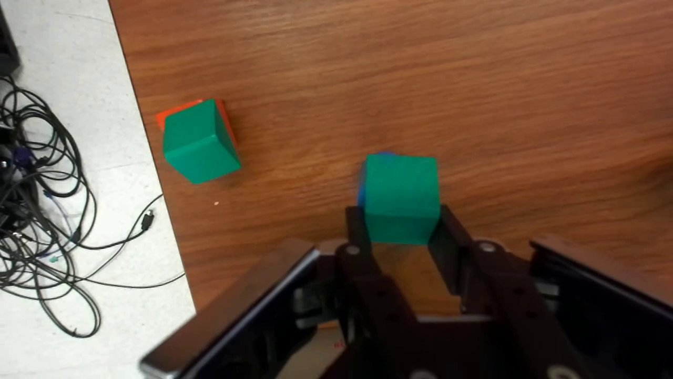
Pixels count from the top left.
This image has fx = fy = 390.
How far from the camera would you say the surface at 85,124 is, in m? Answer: 1.075 meters.
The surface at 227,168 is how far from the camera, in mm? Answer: 223 millimeters.
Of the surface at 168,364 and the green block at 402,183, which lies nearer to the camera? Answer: The surface at 168,364.
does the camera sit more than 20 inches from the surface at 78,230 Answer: Yep.
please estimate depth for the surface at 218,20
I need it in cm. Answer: 23.4 centimeters.
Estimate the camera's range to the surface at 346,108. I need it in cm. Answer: 24.1 centimeters.
